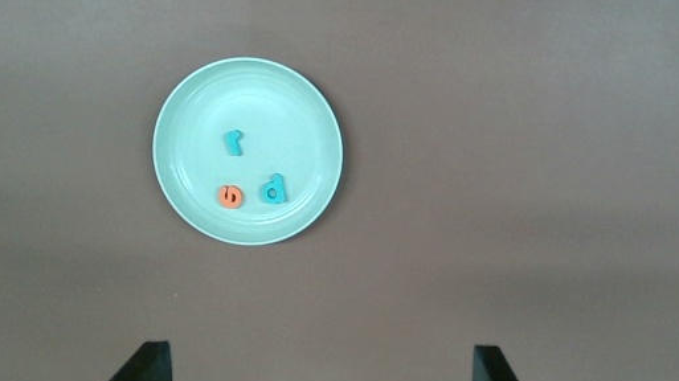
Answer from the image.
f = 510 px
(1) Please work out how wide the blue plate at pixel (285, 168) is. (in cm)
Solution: 19.9
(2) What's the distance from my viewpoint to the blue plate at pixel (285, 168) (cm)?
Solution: 55.9
